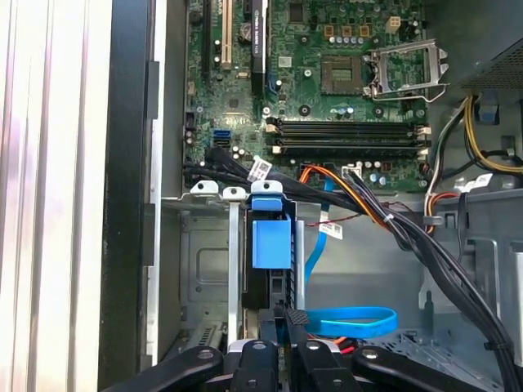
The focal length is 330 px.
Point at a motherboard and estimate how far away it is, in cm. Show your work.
Location: (280, 73)
Edge pixels: (186, 96), (409, 96)
Apparent size = 409 - 186 = 223 px
True size ~ 22.2 cm
Depth = focal length * true size / apparent size = 330 * 22.2 / 223 = 32.9 cm
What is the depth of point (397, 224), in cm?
26.3
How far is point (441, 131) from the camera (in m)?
0.334
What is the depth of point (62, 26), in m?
0.349
